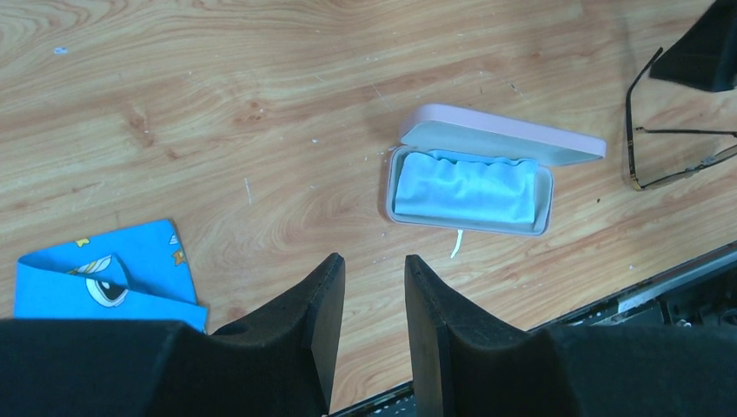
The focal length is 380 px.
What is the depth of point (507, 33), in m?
0.365
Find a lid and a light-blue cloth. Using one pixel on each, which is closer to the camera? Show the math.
Lid: at (446, 128), depth ~ 27.3 cm
Light-blue cloth: at (477, 191), depth ~ 34.8 cm
Comparison: 27.3 < 34.8
Closer to the camera: lid
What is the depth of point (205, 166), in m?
0.310
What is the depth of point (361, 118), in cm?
33.7
